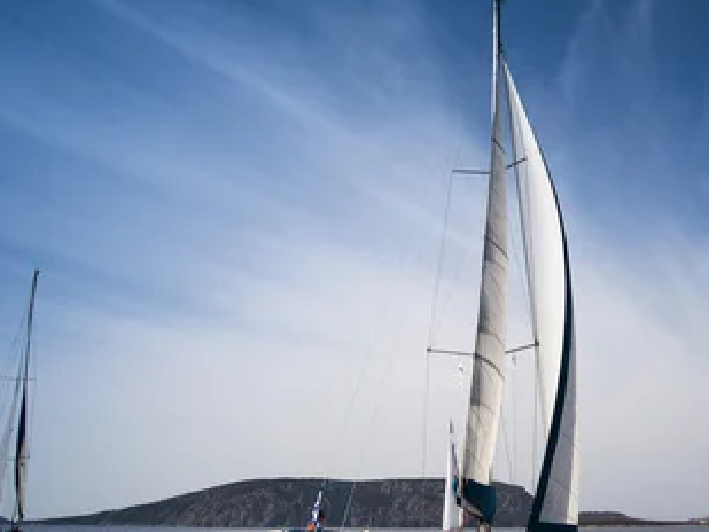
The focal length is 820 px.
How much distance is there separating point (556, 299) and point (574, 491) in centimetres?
598

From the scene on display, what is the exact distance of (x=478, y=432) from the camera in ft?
78.7

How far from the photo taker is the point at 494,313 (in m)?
24.7

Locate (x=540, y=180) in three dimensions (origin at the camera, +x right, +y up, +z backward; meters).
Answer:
(5.80, 2.63, -26.10)

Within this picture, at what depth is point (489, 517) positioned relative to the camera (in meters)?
23.7

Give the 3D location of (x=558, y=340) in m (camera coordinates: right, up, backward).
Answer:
(6.08, -2.27, -24.49)

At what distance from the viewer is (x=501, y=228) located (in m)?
25.3

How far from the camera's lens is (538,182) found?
85.9 ft

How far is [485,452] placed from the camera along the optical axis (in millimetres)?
23942

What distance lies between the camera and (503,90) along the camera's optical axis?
27203 mm

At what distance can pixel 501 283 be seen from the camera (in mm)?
24915

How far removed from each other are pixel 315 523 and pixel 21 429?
38.5 m

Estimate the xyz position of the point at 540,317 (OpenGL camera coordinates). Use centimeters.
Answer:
(569, -164, -2524)

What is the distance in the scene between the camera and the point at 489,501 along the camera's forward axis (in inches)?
933
